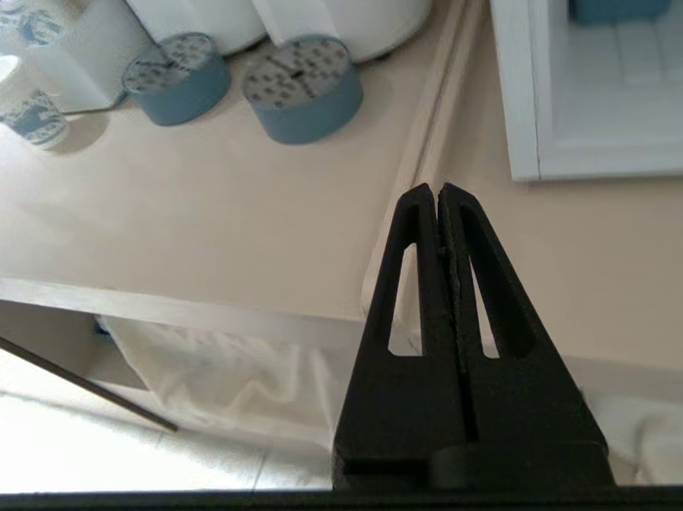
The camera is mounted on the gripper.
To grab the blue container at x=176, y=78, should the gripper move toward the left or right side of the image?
left
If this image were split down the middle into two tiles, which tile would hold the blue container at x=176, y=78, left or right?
left
